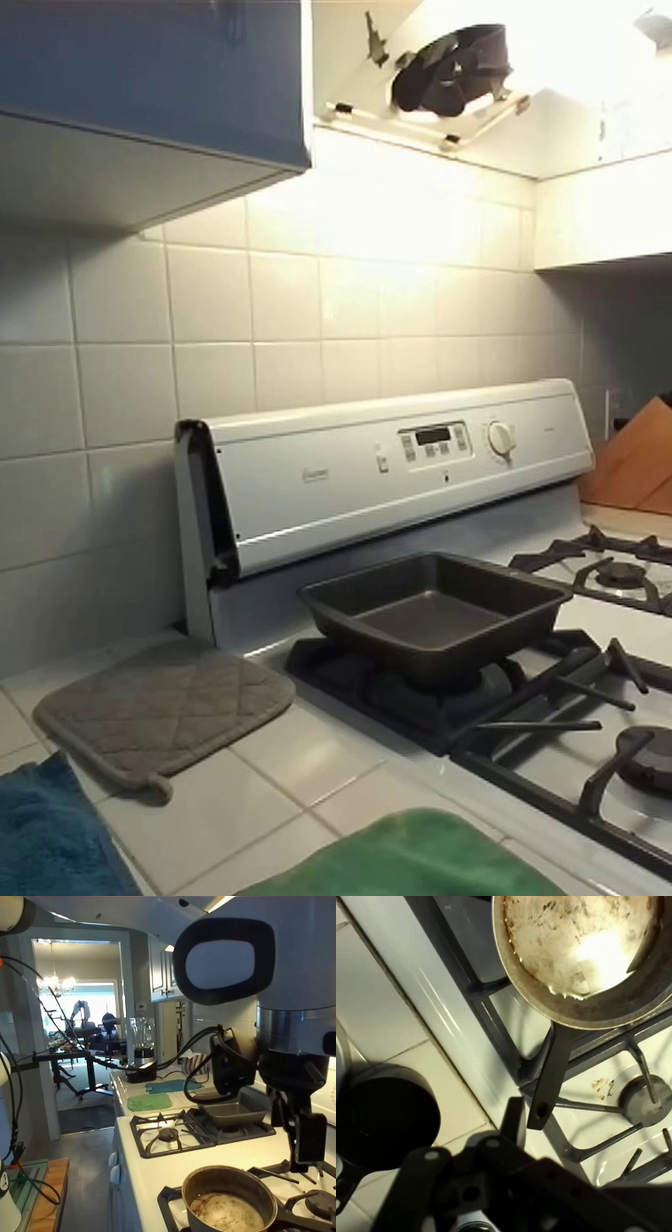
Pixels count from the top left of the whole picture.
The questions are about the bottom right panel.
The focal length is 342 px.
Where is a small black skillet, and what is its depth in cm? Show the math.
Location: (385, 1115)
Endpoints: (337, 1101), (388, 1169)
Size in the image = √((388 − 337)² + (1169 − 1101)²) = 85 px
Real size ≈ 7.7 cm
Depth = focal length × real size / size in the image = 342 × 7.7 / 85 = 31.0 cm
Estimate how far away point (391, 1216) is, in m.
0.083
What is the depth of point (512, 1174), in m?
0.094
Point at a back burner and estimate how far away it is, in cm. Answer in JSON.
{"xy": [646, 1101], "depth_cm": 42.1}
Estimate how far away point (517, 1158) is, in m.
0.105
